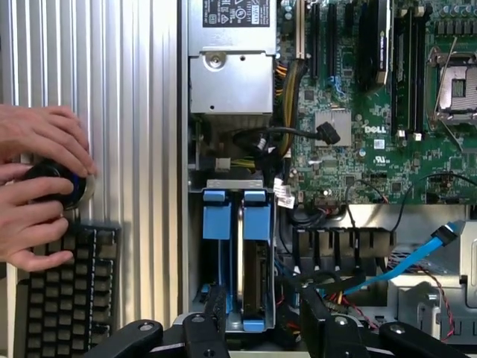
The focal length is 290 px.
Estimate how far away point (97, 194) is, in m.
0.397
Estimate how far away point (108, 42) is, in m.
0.391
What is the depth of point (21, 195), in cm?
29.7
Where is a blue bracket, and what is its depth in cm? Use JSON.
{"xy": [257, 210], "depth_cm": 23.4}
